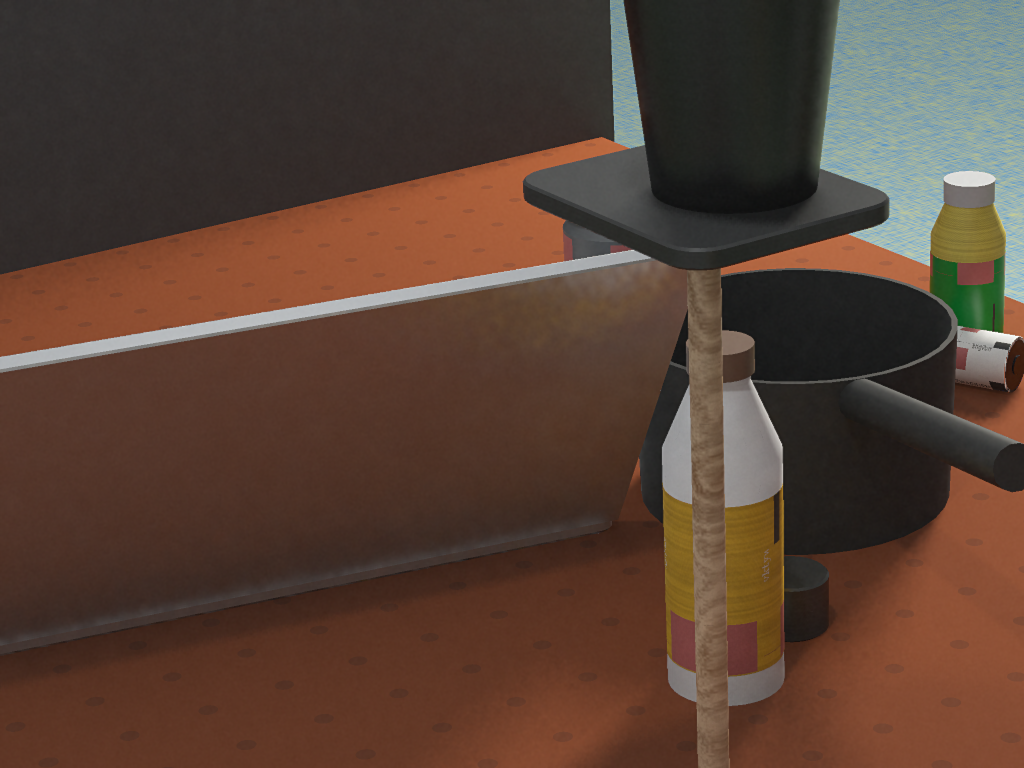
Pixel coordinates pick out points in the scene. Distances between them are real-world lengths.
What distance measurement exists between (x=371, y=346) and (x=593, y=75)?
0.881m

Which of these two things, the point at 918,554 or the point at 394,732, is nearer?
the point at 394,732

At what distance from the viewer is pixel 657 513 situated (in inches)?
52.90

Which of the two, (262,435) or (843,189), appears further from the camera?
(262,435)

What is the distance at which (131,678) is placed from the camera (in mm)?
1210

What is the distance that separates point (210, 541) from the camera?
121.9 centimetres

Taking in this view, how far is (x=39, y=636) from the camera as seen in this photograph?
123.8cm

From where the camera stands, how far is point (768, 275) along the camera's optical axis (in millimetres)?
1415

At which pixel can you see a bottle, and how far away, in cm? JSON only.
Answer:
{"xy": [970, 252], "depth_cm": 149.5}

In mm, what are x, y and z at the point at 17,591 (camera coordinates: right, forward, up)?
(-232, 1199, -97)

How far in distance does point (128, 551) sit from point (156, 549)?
1.4cm

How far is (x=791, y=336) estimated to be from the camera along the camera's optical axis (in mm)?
1428

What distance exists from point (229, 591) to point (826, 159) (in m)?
2.799

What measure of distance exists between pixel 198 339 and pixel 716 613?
26.0 centimetres

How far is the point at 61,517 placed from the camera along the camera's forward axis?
116.1 centimetres

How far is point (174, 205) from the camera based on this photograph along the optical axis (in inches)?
71.50

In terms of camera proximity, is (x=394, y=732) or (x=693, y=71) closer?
(x=693, y=71)

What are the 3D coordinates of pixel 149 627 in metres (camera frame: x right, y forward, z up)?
(-0.178, 1.258, -0.120)
